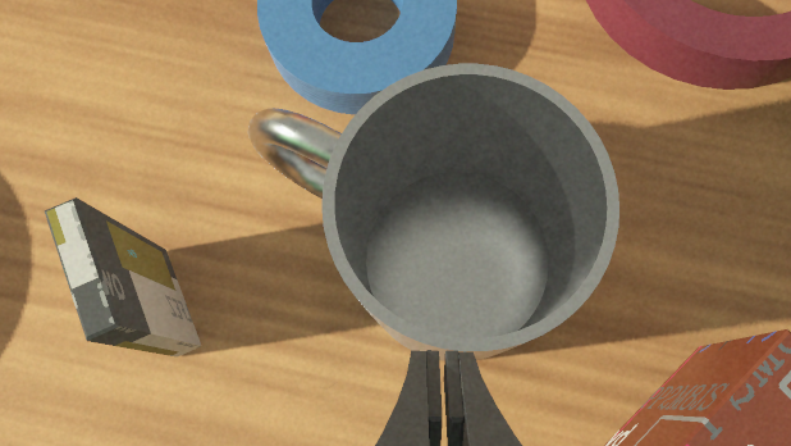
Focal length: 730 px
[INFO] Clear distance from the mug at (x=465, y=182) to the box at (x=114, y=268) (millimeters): 44 millimeters
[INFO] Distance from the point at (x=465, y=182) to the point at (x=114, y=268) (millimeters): 117 millimeters
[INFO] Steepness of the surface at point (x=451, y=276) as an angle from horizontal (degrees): 0 degrees
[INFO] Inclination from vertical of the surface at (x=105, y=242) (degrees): 0 degrees
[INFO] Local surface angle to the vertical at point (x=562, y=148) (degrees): 1 degree
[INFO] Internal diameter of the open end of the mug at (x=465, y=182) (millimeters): 65 millimeters
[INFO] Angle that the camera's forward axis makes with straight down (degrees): 14 degrees
